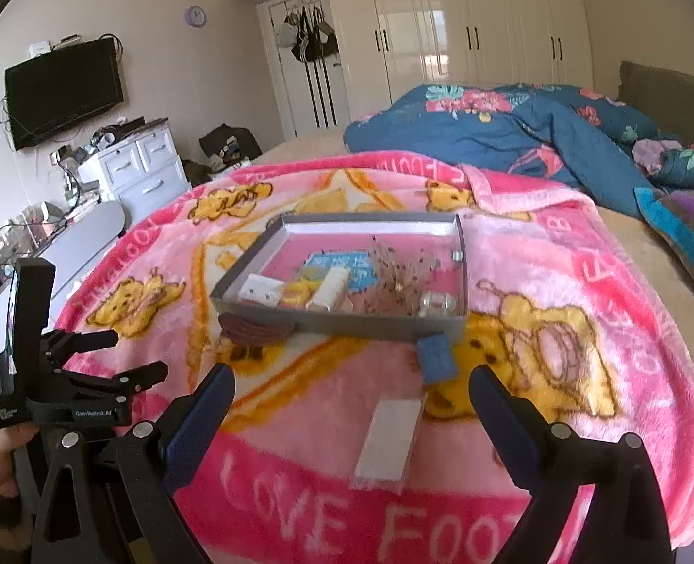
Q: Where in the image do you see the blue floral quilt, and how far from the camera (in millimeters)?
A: column 524, row 122, 509 millimetres
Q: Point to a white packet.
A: column 388, row 440
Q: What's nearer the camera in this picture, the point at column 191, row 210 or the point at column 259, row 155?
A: The point at column 191, row 210.
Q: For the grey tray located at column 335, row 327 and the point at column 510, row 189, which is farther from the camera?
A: The point at column 510, row 189.
